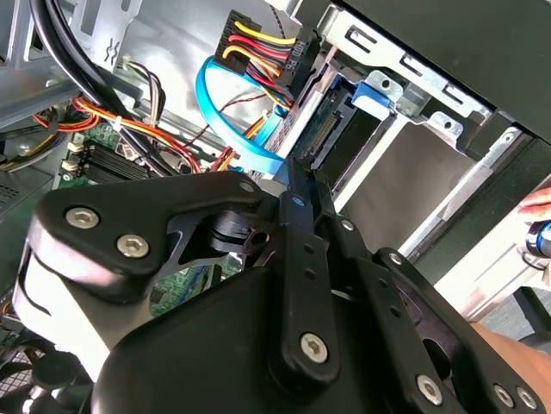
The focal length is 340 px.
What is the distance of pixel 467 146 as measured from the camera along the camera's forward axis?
150 millimetres

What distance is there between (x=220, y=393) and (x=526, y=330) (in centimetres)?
208.6

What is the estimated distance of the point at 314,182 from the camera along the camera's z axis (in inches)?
5.71

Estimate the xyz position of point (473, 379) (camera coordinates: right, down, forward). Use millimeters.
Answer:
(48, 42, 81)

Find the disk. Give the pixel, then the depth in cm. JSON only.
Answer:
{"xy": [340, 129], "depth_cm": 16.1}

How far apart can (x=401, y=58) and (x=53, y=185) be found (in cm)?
34.6

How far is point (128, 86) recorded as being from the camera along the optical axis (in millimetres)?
292

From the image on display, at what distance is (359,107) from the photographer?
0.484ft

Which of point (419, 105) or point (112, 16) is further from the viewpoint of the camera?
point (112, 16)

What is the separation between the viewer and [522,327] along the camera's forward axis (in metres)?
1.635

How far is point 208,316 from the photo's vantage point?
0.230 ft

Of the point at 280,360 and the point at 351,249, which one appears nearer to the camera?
the point at 280,360

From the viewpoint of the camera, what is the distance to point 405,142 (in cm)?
26.5

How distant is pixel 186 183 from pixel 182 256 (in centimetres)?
2.5

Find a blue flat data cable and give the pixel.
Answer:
[221, 128]

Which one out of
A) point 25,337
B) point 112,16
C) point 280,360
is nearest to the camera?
point 280,360

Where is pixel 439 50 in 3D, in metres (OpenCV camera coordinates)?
(0.061, -0.057, 0.125)

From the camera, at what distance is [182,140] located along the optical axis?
0.321m

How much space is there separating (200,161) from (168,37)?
0.110 meters
